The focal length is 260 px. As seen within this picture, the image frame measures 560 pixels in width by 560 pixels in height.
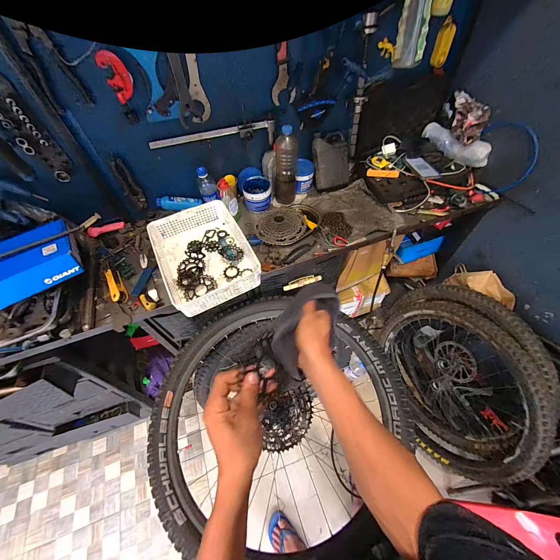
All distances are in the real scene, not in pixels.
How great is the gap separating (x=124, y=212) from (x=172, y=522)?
2.956ft

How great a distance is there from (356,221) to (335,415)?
0.681m

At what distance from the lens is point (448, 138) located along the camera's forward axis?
3.044 ft

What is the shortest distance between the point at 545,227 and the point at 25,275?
1497mm

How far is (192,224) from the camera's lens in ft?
2.745

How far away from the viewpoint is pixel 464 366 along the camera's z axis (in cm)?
106.9

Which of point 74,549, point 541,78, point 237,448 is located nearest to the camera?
point 237,448

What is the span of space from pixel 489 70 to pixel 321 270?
2.838 feet

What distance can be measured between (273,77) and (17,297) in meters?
0.908

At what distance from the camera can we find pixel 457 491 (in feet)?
3.568

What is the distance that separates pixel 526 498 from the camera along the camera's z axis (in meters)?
0.900

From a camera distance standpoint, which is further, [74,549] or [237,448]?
[74,549]

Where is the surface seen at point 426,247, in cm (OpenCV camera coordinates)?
(69.1, -15.2, 120.7)

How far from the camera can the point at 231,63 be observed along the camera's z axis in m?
0.692

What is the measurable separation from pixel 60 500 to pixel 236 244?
1.440 m

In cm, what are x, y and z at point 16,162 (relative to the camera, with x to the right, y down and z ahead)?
(-55.1, -24.5, 53.5)

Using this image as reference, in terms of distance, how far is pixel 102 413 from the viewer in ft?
3.831

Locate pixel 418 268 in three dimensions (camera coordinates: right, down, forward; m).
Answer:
(0.688, -0.058, 1.266)

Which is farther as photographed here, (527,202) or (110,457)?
(110,457)

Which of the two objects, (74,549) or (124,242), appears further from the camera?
(74,549)

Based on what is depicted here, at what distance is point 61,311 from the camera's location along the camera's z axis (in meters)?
0.656

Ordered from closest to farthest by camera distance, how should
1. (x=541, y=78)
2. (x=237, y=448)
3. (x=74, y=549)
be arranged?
(x=237, y=448) → (x=541, y=78) → (x=74, y=549)

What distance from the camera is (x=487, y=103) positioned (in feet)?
2.922
